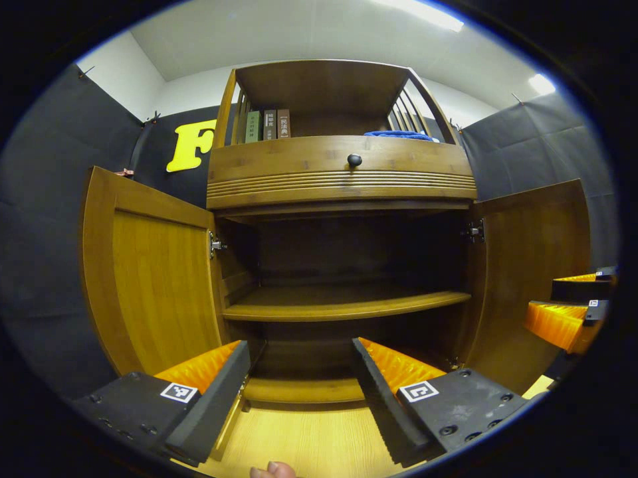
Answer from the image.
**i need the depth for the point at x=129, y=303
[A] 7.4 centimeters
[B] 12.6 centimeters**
[B] 12.6 centimeters

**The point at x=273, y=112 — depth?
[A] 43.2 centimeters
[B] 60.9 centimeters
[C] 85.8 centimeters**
[B] 60.9 centimeters

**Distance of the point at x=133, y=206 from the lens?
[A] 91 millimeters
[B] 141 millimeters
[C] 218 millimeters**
[B] 141 millimeters

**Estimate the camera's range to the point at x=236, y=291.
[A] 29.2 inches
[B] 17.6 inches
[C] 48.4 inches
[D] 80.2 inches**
[B] 17.6 inches

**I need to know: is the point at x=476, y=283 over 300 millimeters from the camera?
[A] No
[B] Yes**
[B] Yes

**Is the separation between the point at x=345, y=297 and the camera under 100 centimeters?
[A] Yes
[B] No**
[A] Yes

